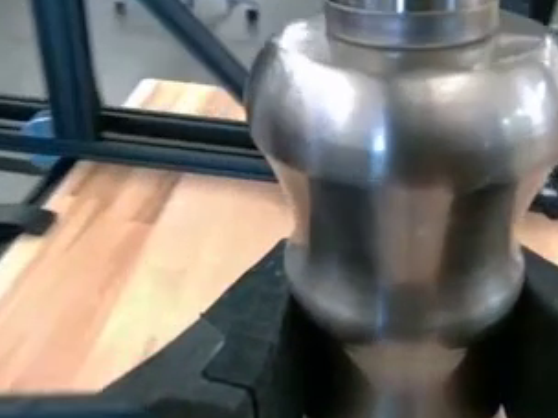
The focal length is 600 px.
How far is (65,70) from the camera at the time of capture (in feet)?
1.698

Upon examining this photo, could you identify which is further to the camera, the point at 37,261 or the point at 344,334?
the point at 37,261

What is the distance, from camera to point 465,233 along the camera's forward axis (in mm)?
70

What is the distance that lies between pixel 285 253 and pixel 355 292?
0.050 ft

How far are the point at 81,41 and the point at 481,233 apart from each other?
499mm

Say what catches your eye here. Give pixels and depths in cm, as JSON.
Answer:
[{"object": "lamp stand", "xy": [406, 156], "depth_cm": 6.4}]

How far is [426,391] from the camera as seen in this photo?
81mm

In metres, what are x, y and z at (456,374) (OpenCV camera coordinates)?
(0.024, 0.023, 0.080)

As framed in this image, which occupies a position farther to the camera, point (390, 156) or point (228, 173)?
point (228, 173)

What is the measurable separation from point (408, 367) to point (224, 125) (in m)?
0.525

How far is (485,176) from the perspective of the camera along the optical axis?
0.211 ft

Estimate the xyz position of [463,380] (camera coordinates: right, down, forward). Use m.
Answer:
(0.026, 0.024, 0.081)

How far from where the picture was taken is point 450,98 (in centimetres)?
6.3

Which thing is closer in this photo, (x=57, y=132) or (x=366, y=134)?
(x=366, y=134)

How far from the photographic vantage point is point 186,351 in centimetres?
6.6

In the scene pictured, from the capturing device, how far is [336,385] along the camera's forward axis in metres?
0.085

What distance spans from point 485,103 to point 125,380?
0.156 ft

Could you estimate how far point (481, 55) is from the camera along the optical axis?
0.065 m
